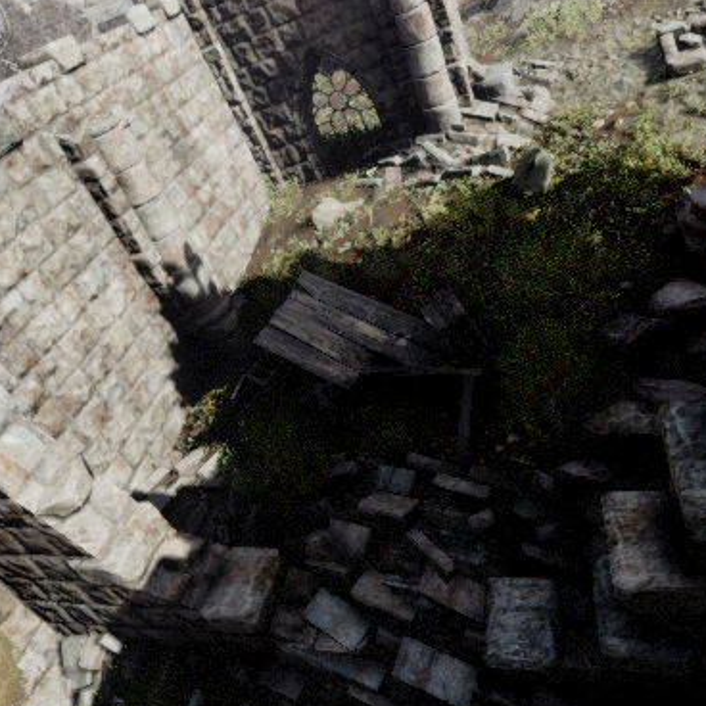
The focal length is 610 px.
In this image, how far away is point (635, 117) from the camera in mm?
10577

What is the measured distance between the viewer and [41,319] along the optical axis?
8142 mm

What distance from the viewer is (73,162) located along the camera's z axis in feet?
29.0

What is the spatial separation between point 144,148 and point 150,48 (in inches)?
81.9

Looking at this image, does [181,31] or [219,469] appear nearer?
[219,469]

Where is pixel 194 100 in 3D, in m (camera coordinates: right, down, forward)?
(-3.22, -5.14, 11.92)

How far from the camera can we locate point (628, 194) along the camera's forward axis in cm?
948

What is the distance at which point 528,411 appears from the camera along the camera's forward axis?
789 cm

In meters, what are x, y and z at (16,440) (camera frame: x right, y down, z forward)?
(-3.39, 0.85, 6.15)

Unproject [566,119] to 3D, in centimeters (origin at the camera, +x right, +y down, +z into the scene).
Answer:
(392, -432, 1110)

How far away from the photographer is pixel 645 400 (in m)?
6.75

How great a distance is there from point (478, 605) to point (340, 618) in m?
1.42

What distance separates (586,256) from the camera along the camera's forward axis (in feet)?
29.9

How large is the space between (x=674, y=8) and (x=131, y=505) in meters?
13.6

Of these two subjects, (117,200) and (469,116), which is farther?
(469,116)

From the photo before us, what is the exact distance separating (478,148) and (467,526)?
7699 millimetres

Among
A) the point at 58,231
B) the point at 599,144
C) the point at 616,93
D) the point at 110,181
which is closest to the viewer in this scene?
the point at 58,231

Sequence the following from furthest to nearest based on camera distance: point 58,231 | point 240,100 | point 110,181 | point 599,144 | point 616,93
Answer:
point 240,100 > point 616,93 > point 599,144 > point 110,181 > point 58,231

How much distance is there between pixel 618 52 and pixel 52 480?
12608mm

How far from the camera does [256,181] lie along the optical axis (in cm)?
1373

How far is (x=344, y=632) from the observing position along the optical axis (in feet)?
21.3

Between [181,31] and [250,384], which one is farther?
[181,31]

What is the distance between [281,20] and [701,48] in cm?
782
